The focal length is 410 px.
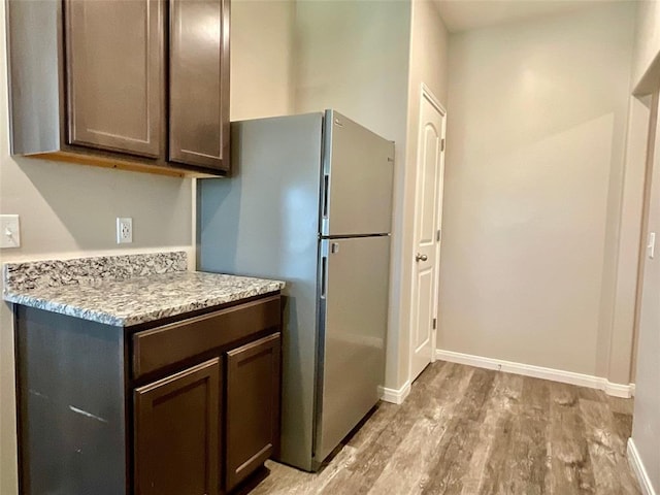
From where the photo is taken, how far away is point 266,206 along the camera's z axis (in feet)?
6.38

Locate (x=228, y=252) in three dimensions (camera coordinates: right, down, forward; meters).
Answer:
(-0.51, 0.02, 2.06)

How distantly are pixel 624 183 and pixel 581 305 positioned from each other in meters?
0.93

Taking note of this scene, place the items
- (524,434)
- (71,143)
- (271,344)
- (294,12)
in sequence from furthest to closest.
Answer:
(294,12) > (524,434) > (271,344) > (71,143)

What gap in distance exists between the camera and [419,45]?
2635 mm

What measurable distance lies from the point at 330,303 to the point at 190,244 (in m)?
0.81

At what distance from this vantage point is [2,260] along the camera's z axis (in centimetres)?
142

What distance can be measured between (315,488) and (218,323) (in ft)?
3.06

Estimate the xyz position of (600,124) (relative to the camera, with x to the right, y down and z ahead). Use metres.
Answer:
(1.96, -0.89, 2.96)

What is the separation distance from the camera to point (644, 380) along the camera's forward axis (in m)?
1.94

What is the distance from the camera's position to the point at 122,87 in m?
1.44

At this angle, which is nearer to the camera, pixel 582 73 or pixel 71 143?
pixel 71 143

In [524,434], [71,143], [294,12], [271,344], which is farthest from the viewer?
[294,12]

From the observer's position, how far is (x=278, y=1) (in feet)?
8.84

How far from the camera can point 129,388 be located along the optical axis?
1208 mm

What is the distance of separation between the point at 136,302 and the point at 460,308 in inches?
109

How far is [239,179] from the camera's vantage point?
6.54ft

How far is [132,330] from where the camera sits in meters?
1.20

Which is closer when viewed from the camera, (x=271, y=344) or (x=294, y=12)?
(x=271, y=344)

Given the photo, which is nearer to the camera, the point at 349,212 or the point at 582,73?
the point at 349,212

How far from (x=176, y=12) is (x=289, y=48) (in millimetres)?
1346

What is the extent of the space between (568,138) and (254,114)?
2309 mm

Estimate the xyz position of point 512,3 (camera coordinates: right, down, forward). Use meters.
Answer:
(1.29, -1.73, 2.89)
